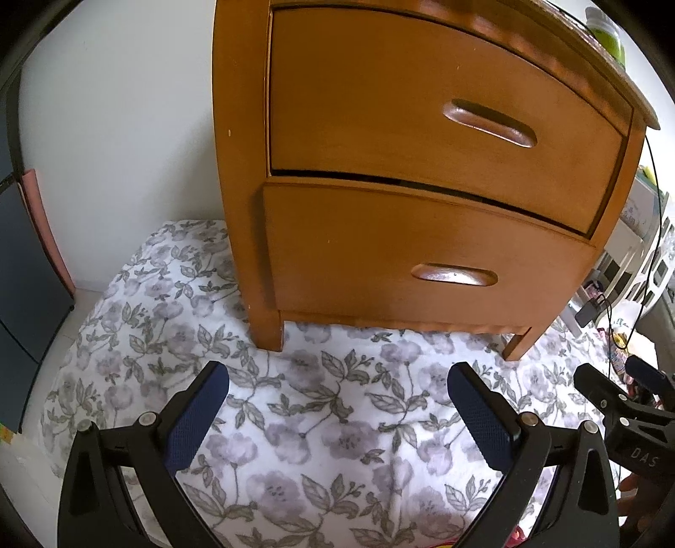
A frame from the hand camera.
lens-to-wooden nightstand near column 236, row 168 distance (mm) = 194
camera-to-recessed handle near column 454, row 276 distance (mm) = 244
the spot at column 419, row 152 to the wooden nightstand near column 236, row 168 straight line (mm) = 155
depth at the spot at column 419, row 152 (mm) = 185
